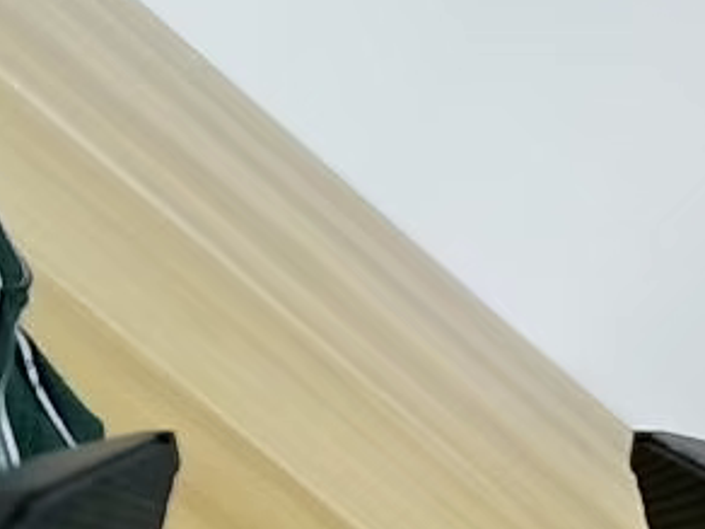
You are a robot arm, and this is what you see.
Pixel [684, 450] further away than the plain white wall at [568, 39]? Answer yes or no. no
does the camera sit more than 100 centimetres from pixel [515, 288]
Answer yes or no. no
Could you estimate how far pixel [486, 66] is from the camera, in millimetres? 592 millimetres
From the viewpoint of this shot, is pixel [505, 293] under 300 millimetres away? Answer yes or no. no
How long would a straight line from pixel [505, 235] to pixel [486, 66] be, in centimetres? 12.8 centimetres
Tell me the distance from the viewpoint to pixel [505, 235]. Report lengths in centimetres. 61.7 centimetres
